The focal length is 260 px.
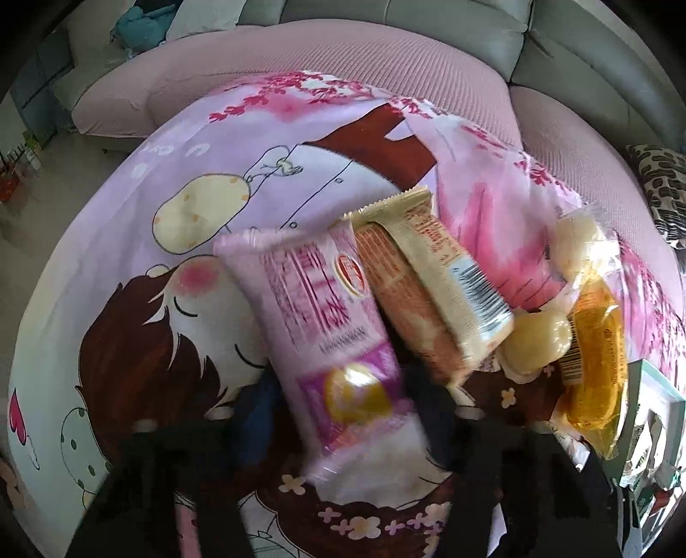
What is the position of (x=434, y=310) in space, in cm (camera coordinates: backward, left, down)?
(-11.1, -4.1, 0.6)

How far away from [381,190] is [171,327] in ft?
0.475

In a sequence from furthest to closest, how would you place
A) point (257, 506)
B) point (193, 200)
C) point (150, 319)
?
point (193, 200), point (150, 319), point (257, 506)

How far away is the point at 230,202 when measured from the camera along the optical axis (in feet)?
0.466

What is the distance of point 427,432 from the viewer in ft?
0.276

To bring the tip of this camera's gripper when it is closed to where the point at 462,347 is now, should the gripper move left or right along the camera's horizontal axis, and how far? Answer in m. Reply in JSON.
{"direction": "right", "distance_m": 0.053}

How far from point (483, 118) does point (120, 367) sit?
1.474 feet

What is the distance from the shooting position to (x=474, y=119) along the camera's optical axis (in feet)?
0.827

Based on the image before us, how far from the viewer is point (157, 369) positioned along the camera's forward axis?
4.31 inches

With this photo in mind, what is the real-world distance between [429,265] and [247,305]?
0.293 ft

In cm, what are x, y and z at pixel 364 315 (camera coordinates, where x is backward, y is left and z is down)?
(-9.9, -0.8, 0.7)

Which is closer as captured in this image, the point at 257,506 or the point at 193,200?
the point at 257,506

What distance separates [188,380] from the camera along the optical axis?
0.366 feet

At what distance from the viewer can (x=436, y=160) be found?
173 mm

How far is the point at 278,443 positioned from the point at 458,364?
0.091 m

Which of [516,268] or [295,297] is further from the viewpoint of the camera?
[516,268]

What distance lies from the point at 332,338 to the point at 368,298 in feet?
0.071

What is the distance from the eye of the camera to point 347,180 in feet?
0.502

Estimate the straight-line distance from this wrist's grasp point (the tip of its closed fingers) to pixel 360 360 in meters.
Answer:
0.037

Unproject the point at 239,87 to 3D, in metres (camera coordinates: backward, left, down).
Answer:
(-0.211, 0.116, -0.235)

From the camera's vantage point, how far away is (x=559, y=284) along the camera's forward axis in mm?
153

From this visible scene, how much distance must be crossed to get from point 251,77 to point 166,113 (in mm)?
316

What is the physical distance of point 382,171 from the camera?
0.159 m

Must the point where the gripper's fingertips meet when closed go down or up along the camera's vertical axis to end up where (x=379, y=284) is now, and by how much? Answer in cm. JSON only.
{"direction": "up", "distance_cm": 4.0}

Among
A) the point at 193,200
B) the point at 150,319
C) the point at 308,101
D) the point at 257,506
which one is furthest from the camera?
the point at 308,101

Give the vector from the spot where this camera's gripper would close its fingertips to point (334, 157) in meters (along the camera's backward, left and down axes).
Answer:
(-0.030, 0.005, -0.128)

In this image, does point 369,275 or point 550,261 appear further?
point 550,261
